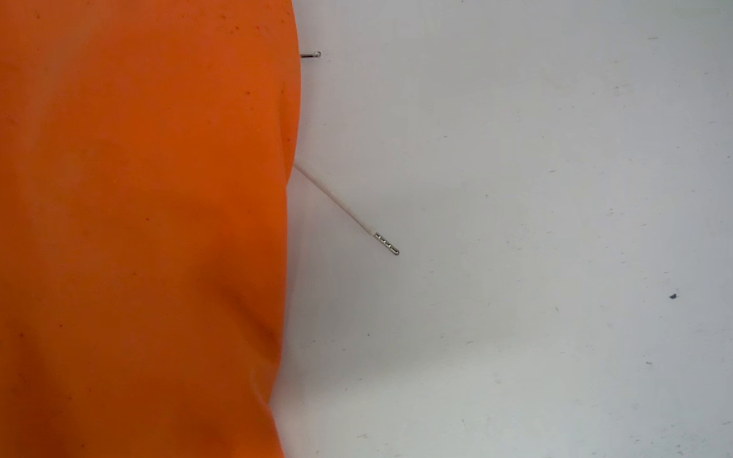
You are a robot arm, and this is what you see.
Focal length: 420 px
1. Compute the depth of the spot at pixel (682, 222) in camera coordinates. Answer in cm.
25.3 centimeters
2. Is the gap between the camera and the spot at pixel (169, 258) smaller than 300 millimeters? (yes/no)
yes
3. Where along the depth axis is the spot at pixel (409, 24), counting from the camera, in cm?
29.9 centimeters
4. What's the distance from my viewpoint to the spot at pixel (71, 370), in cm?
20.8 centimeters
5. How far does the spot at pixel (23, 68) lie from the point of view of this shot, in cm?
23.6 centimeters
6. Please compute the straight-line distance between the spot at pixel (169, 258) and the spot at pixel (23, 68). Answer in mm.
114 millimeters
